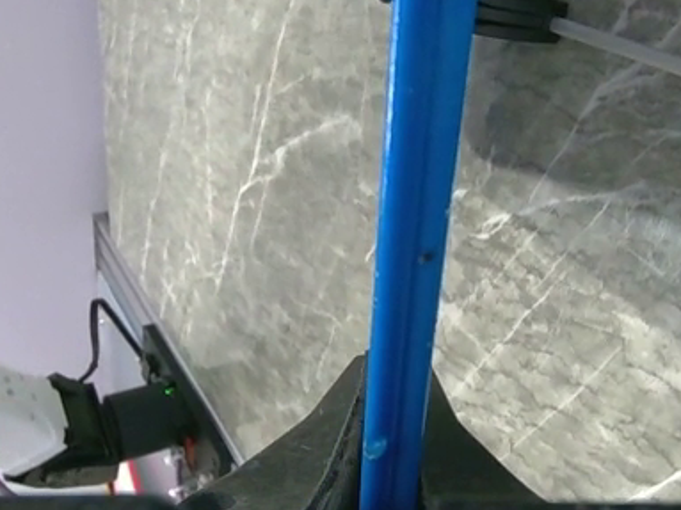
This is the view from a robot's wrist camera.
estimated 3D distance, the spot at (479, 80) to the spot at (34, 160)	64 centimeters.
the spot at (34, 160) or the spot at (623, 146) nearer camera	The spot at (623, 146).
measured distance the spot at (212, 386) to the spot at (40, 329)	39 centimeters.
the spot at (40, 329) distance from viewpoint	89 centimeters.
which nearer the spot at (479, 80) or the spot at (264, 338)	The spot at (479, 80).
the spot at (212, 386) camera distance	60 centimeters.
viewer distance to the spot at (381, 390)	8 centimeters.
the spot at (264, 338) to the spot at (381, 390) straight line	41 centimeters.
